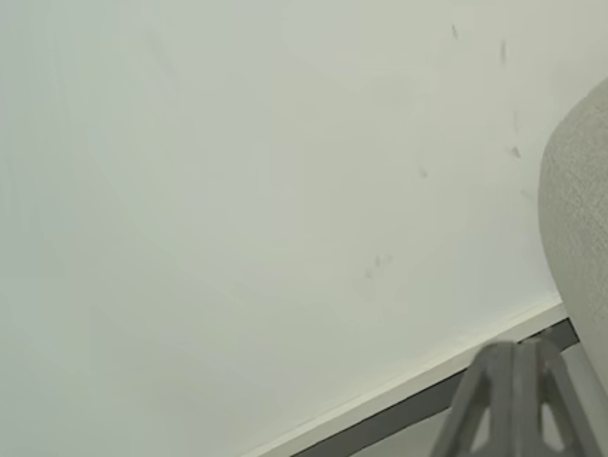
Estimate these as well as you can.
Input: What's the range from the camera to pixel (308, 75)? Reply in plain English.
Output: Pixel (308, 75) lies at roughly 68.0 cm from the camera.
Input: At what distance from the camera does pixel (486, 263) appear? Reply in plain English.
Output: The estimated depth of pixel (486, 263) from the camera is 73.7 cm.
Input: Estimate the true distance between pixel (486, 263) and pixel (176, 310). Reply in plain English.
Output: The vector from pixel (486, 263) to pixel (176, 310) has a length of 32.3 cm.
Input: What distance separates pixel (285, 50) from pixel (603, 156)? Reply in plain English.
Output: Pixel (285, 50) and pixel (603, 156) sit about 33.3 cm from each other.
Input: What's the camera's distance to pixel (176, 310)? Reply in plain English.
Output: From the lens, pixel (176, 310) is about 79.3 cm away.
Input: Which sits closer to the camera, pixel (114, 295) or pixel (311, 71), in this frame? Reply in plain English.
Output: Between pixel (114, 295) and pixel (311, 71), the one more in the foreground is pixel (311, 71).
